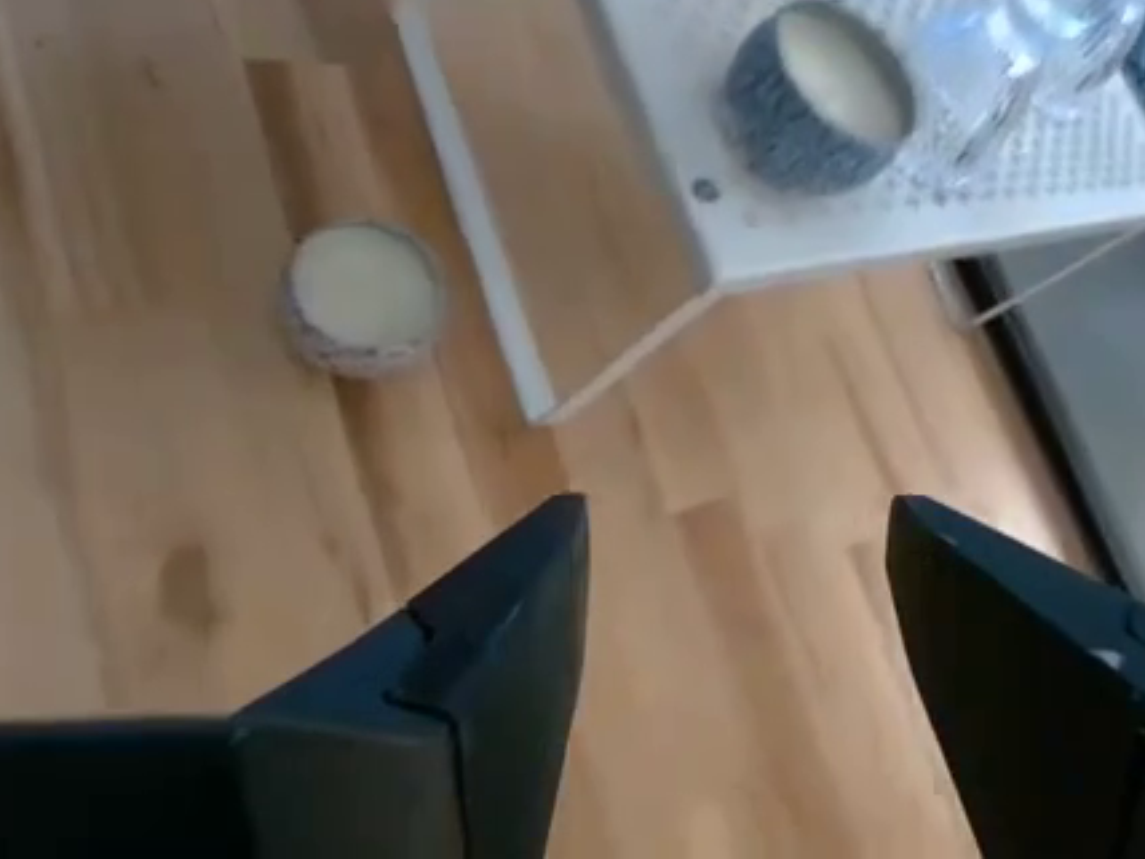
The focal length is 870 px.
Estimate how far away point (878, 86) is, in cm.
28.4
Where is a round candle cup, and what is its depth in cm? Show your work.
Pixel: (362, 287)
Edge pixels: (282, 301), (442, 301)
Span in pixels = 442 - 282 = 160 px
Real span ~ 6.0 cm
Distance = focal length * real span / span in pixels = 870 * 6.0 / 160 = 32.6 cm
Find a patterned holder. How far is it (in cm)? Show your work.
Pixel: (806, 159)
Edge pixels: (749, 37), (881, 169)
Span in pixels = sqrt((881 - 749)**2 + (169 - 37)**2) = 187 px
Real span ~ 6.0 cm
Distance = focal length * real span / span in pixels = 870 * 6.0 / 187 = 27.9 cm
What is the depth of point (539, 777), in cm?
8.1
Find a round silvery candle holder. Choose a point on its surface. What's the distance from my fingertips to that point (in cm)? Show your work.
Where the fingertips would meet: pixel (757, 526), depth ~ 10.9 cm
Round silvery candle holder: pixel (819, 70), depth ~ 27.0 cm
Ahead = object depth - fingertip depth = 27.0 - 10.9 = 16.1 cm
Right of the fingertips ~ 3.5 cm
Down from the fingertips ~ -11.4 cm
Straight-line distance = sqrt(ahead**2 + right**2 + down**2) = sqrt(16.1**2 + 3.5**2 + (-11.4)**2) = 20.0 cm
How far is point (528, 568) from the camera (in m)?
0.08
